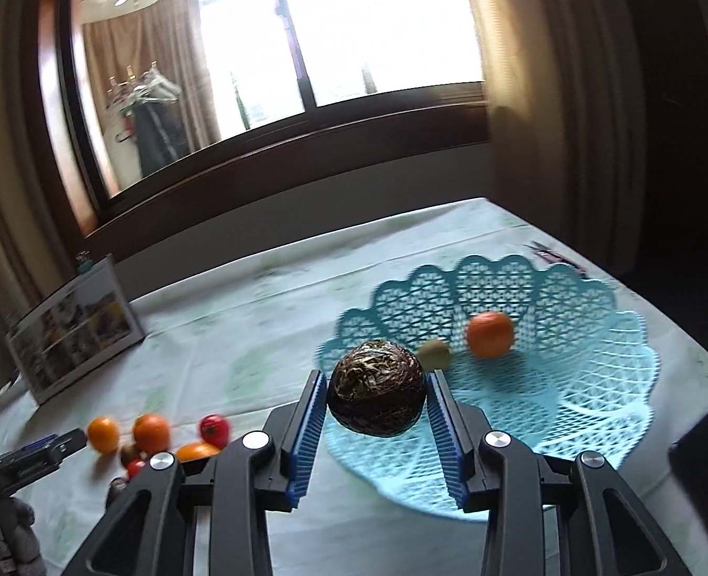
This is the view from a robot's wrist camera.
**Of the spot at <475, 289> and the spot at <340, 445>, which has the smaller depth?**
the spot at <340, 445>

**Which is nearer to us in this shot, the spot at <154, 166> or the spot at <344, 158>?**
the spot at <344, 158>

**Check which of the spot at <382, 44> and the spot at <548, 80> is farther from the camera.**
the spot at <382, 44>

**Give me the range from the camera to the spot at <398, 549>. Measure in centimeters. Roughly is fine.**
approx. 13 cm

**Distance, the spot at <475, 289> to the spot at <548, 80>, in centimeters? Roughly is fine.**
approx. 63 cm

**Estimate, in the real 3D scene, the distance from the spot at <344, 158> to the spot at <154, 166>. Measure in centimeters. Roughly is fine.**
approx. 133 cm

